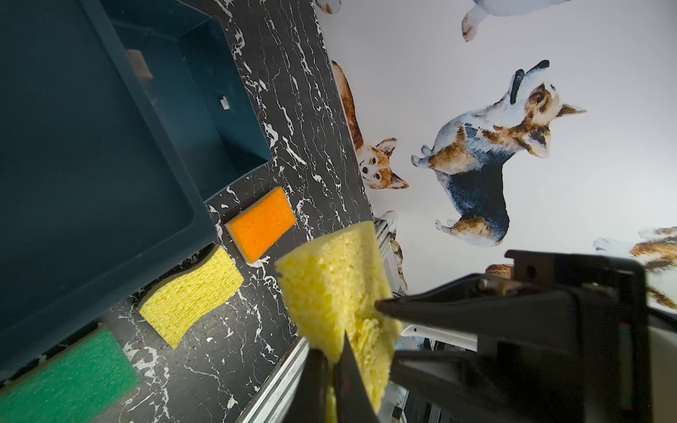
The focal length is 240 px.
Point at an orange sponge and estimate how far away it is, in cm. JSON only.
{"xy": [262, 224], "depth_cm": 38.2}
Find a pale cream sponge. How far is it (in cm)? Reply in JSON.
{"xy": [323, 304], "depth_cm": 8.0}
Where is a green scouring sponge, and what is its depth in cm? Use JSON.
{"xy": [83, 379], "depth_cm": 22.4}
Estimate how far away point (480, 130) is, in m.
0.541
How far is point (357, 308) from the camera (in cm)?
10.5
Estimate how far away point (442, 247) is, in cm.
71.1
